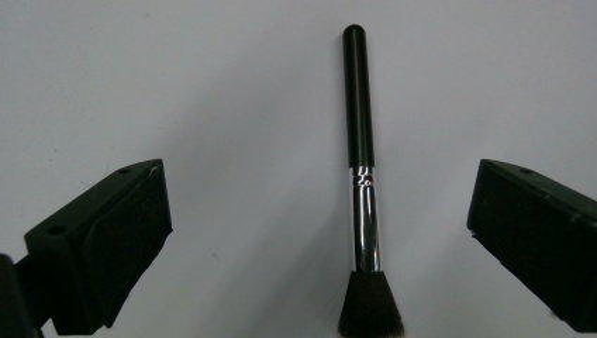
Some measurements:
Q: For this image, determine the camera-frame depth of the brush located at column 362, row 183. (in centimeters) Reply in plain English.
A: The camera is 13.7 cm from the brush located at column 362, row 183.
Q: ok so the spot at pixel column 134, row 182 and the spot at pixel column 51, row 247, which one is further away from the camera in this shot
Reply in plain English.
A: The spot at pixel column 134, row 182 sits farther back.
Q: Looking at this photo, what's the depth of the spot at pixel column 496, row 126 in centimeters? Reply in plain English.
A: Depth: 15.0 cm.
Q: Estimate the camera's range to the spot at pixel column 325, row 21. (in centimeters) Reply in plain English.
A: About 16.5 cm.
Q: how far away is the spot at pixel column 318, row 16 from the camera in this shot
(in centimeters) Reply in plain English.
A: 16.5 cm or so.
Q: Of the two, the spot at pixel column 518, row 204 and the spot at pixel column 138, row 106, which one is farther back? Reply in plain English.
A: The spot at pixel column 138, row 106.
